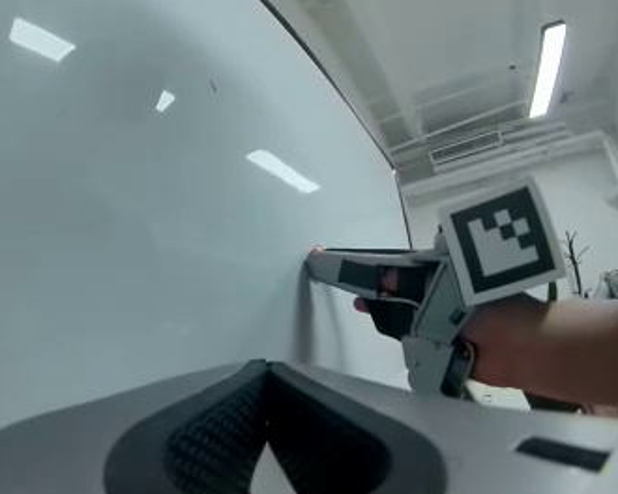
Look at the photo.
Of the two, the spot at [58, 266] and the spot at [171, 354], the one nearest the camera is the spot at [58, 266].
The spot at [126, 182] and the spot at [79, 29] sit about 0.101 m from each other.
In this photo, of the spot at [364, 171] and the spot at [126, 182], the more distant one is the spot at [364, 171].
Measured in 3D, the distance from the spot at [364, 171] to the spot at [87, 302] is 0.530 m.
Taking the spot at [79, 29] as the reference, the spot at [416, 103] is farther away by 2.784 m.
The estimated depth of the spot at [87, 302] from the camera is 0.102 m.
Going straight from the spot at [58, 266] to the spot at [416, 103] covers 3.480 m.
